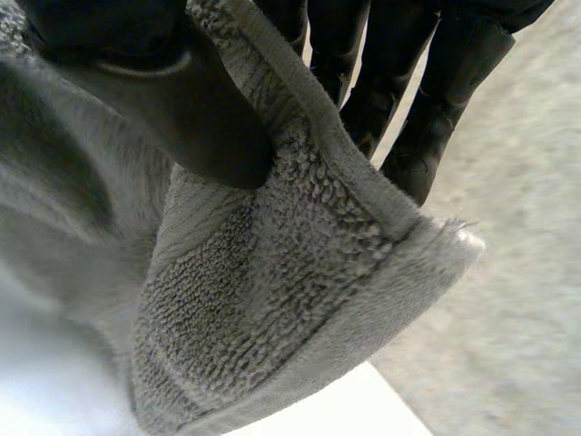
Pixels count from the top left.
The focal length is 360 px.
Where along the depth axis is pixel [436, 374], counting from the camera? (Unit: centimetres) Tell me briefly.
Maybe 67.1 cm.
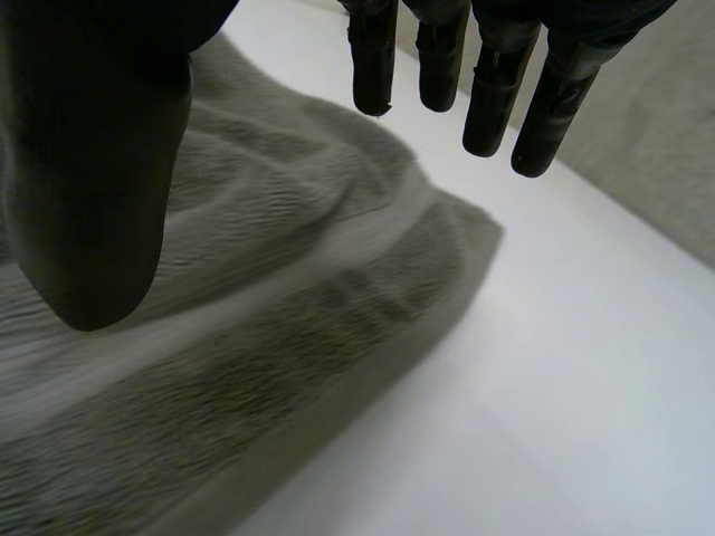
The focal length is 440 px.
Where along the depth axis is pixel [629, 341], counting from the camera? (Unit: centimetres) Tell me briefly.
Maybe 40.9 cm.
